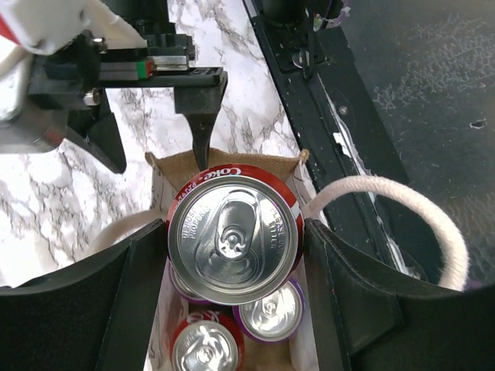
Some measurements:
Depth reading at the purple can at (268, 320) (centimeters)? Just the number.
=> 25.5
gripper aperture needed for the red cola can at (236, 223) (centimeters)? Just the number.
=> 5.6
